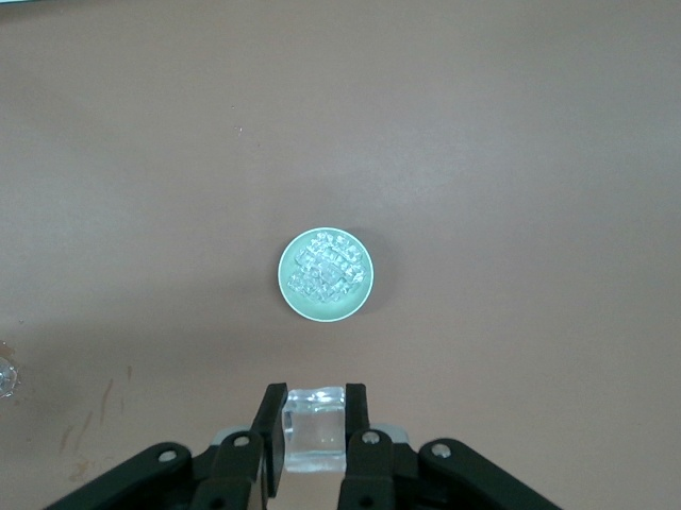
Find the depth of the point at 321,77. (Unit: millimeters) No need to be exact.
603

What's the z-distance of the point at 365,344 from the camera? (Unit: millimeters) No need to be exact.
641

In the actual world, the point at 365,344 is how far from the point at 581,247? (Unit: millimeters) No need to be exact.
363

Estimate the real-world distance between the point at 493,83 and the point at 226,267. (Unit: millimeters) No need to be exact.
484

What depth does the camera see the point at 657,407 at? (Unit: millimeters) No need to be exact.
648

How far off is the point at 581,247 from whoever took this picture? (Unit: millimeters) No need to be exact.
624

